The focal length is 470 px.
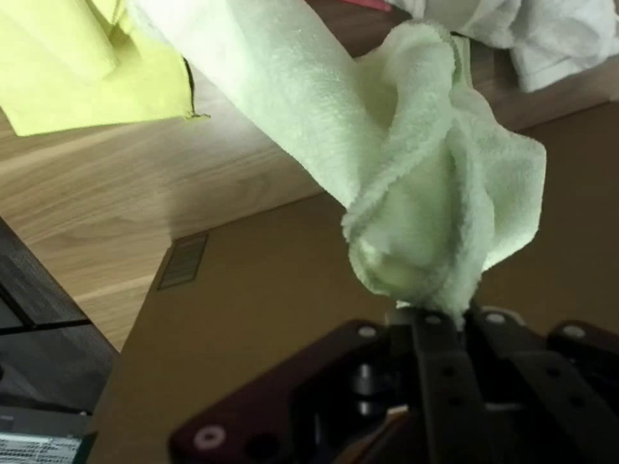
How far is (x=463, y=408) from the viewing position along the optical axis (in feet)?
0.28

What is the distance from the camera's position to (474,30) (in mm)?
354

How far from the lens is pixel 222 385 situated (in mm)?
313

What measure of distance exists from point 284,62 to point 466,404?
5.11 inches

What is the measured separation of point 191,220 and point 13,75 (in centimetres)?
18.8

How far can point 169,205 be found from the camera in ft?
1.60

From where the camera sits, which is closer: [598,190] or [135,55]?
[598,190]

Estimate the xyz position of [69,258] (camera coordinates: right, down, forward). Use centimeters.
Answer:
(-25.1, 2.8, 52.4)

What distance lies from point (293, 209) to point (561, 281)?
26.6 cm

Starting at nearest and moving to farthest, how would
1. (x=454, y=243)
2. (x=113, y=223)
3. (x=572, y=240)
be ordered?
(x=454, y=243) → (x=572, y=240) → (x=113, y=223)

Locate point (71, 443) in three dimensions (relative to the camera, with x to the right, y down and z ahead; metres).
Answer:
(-0.824, 0.738, 1.723)

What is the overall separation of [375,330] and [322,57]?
0.332 ft

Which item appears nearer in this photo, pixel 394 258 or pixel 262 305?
pixel 394 258

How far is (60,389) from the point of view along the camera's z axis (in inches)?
68.23

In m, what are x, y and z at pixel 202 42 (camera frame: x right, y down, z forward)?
(-0.039, -0.070, 0.178)

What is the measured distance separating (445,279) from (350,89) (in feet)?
0.25

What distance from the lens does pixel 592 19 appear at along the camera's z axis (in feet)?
1.10

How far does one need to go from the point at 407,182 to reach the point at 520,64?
308 mm

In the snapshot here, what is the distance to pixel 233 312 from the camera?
0.37 meters

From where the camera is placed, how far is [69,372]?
1.69 m

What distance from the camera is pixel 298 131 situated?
0.554 feet

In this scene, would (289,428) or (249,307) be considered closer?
(289,428)

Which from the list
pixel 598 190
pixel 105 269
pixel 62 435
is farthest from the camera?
pixel 62 435
